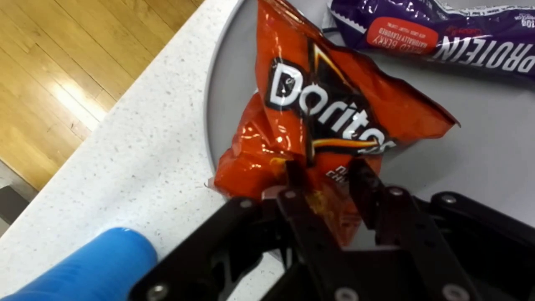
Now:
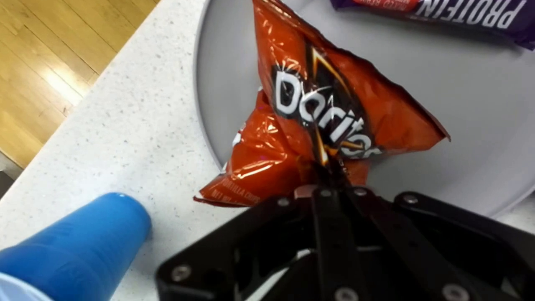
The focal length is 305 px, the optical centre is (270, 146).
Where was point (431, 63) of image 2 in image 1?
[448, 103]
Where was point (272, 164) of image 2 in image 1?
hidden
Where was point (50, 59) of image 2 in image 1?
[60, 75]
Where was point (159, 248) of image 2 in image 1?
hidden
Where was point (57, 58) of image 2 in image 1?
[66, 75]
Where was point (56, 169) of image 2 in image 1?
[62, 202]
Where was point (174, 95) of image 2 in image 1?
[183, 131]
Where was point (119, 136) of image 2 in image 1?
[127, 171]
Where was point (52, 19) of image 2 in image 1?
[63, 37]
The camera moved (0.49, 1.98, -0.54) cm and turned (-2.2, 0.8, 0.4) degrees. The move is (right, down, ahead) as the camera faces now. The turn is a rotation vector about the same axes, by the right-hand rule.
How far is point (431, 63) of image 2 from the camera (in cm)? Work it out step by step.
Match in image 1: (448, 103)
Lens distortion: small
Corrected for the turn = (448, 103) rotated by (2.2, -0.8, -0.4) degrees = (443, 90)
Parallax in y = 90 - 63 = 27 px
Pixels from centre = 90 - 146 = -56 px
Depth = (focal length · move down - pixels from centre · move ahead) / parallax = (305 · 1.98 - (-56) · (-0.54)) / 27 = (603.9 - 30.24) / 27 = 573.66 / 27 = 21.2 cm
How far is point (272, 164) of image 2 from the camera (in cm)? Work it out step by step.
Match in image 1: hidden, so can't triangulate
Depth by eye ≈ 15.8 cm
